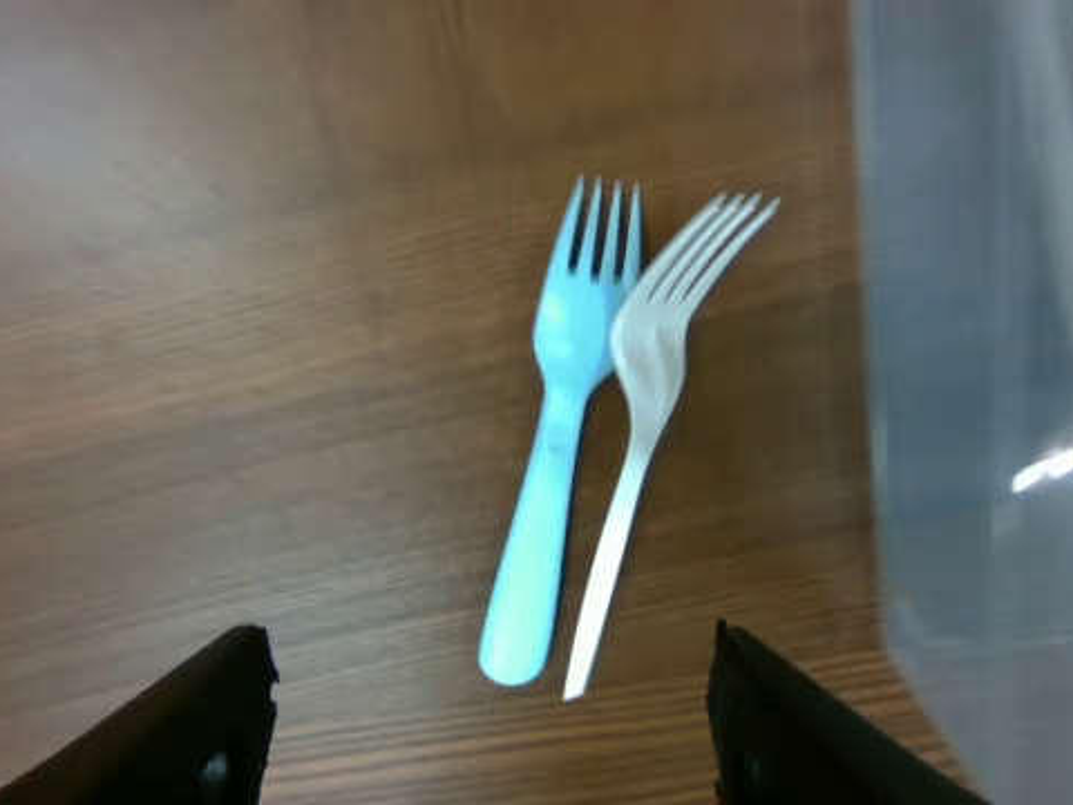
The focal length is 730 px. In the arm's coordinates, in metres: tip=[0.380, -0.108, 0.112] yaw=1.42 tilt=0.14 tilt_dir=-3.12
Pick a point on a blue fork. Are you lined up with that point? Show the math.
Blue fork: at (586, 291)
Spot straight below the gripper: (501, 388)
Gap right in the image: about 0.022 m
Gap up in the image: about 0.031 m
Image right, in the arm's axes = (cos(yaw), sin(yaw)) = (cos(1.42), sin(1.42)) = (0.150, 0.989)
Image up, in the arm's axes = (-sin(yaw), cos(yaw)) = (-0.989, 0.150)
Move = gap right * image right + gap up * image up = 0.022 * (0.150, 0.989) + 0.031 * (-0.989, 0.150) = (-0.027, 0.026) m
New position = tip + move = (0.380, -0.108) + (-0.027, 0.026) = (0.353, -0.082) m
Distance to move = sqrt((-0.027)^2 + 0.026^2) = 0.037 m
Lined up (within 0.02 m)? 0.037 >= 0.02, so no
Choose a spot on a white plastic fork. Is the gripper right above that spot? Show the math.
White plastic fork: at (651, 325)
Spot straight below the gripper: (501, 388)
Gap right in the image: about 0.039 m
Gap up in the image: about 0.022 m
Image right, in the arm's axes = (cos(yaw), sin(yaw)) = (cos(1.42), sin(1.42)) = (0.150, 0.989)
Image up, in the arm's axes = (-sin(yaw), cos(yaw)) = (-0.989, 0.150)
Move = gap right * image right + gap up * image up = 0.039 * (0.150, 0.989) + 0.022 * (-0.989, 0.150) = (-0.016, 0.042) m
New position = tip + move = (0.380, -0.108) + (-0.016, 0.042) = (0.364, -0.066) m
Distance to move = sqrt((-0.016)^2 + 0.042^2) = 0.045 m
Lined up (within 0.02 m)? 0.045 >= 0.02, so no
